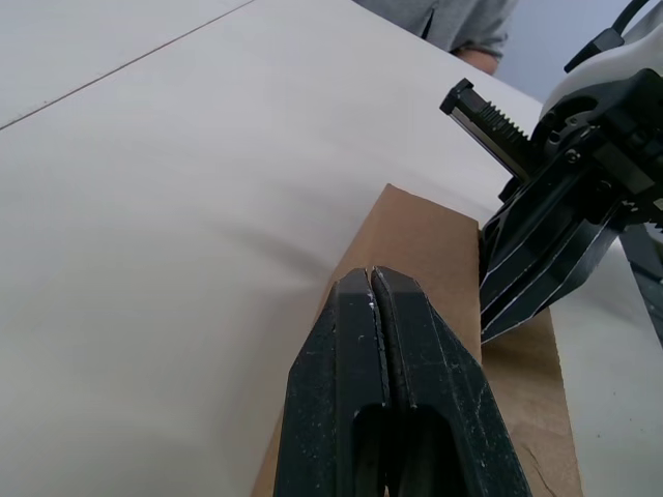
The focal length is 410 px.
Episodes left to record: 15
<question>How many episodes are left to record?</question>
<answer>15 episodes</answer>
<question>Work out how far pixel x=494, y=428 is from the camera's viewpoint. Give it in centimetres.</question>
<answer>Approximately 5.6 cm.</answer>
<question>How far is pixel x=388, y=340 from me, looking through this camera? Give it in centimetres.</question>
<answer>Approximately 6.7 cm.</answer>
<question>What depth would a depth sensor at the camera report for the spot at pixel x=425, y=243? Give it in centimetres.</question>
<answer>Approximately 11.9 cm.</answer>
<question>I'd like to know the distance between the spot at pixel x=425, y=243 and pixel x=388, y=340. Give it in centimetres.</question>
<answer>Approximately 5.8 cm.</answer>
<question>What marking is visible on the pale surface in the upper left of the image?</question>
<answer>A thin, dark, straight line runs diagonally across the pale surface.</answer>
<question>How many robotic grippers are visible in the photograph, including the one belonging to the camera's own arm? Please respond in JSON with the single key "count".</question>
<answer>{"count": 2}</answer>
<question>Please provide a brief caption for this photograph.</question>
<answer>Two black grippers at a brown paper-like object</answer>
